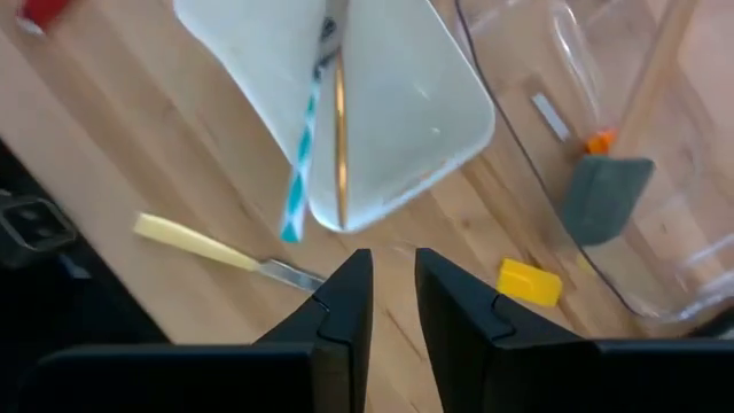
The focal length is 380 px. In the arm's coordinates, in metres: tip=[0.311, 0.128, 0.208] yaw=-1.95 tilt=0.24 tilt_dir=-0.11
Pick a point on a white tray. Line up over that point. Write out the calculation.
White tray: at (419, 103)
Where the gripper would land: (396, 204)
Error right in the picture ≈ 0.019 m
Error up in the picture ≈ 0.074 m
Picture right, in the arm's axes = (cos(yaw), sin(yaw)) = (cos(-1.95), sin(-1.95)) = (-0.370, -0.929)
Picture up, in the arm's axes = (-sin(yaw), cos(yaw)) = (0.929, -0.370)
Move = error right * picture right + error up * picture up = 0.019 * (-0.370, -0.929) + 0.074 * (0.929, -0.370) = (0.062, -0.045) m
Goal = tip + move = (0.311, 0.128) + (0.062, -0.045) = (0.373, 0.083) m
Distance to move = sqrt(0.062^2 + (-0.045)^2) = 0.077 m
Lined up to begin with (within 0.02 m)? 0.077 >= 0.02, so no
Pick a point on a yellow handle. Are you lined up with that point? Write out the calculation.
Yellow handle: at (154, 227)
Where the gripper would land: (396, 204)
Error right in the picture ≈ -0.207 m
Error up in the picture ≈ -0.030 m
Picture right, in the arm's axes = (cos(yaw), sin(yaw)) = (cos(-1.95), sin(-1.95)) = (-0.370, -0.929)
Picture up, in the arm's axes = (-sin(yaw), cos(yaw)) = (0.929, -0.370)
Move = error right * picture right + error up * picture up = -0.207 * (-0.370, -0.929) + (-0.030) * (0.929, -0.370) = (0.049, 0.203) m
Goal = tip + move = (0.311, 0.128) + (0.049, 0.203) = (0.360, 0.331) m
Distance to move = sqrt(0.049^2 + 0.203^2) = 0.209 m
Lined up (within 0.02 m)? 0.209 >= 0.02, so no
